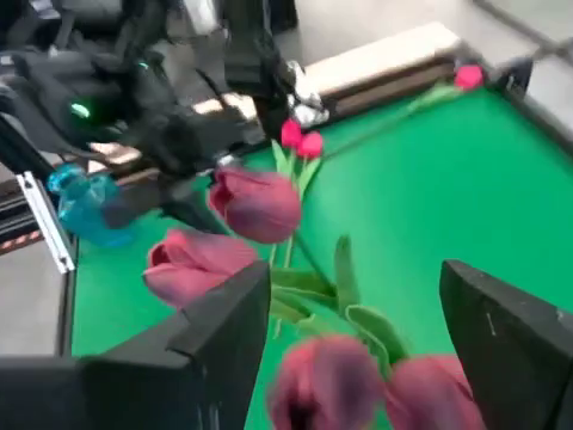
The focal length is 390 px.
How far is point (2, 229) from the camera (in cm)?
62.9
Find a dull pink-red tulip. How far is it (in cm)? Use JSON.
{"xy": [254, 201], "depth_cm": 17.1}
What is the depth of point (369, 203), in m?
0.555
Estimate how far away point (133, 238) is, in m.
0.587
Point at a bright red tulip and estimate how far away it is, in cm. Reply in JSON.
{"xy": [310, 148], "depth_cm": 62.1}
